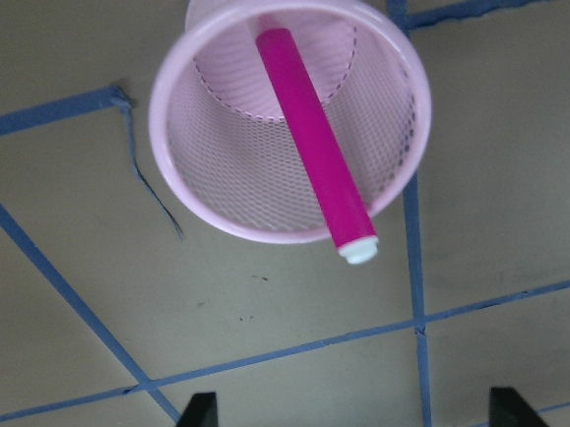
how to center the jaws on the magenta pen? left or right, up or down, how much
(Unit: m) Roughly is fine.
Answer:
0.01 meters left; 0.09 meters up.
Along the approach vector, what's the offset from the TCP to the magenta pen, in m? Roughly is fine.
Answer:
0.01 meters.
